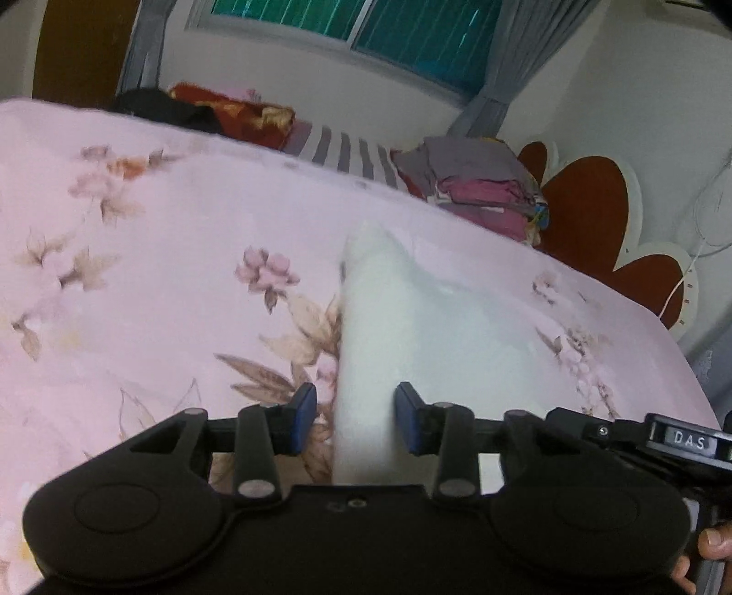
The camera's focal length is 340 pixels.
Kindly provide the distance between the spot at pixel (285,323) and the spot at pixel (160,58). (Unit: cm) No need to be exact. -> Approx. 184 cm.
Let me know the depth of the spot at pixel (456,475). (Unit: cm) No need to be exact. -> Approx. 6 cm.
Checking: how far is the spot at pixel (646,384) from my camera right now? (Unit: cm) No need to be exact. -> Approx. 39 cm.
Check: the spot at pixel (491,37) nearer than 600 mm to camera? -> No.
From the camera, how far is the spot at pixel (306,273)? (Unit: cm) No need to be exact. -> Approx. 26 cm.
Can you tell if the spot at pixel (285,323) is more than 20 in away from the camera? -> No.
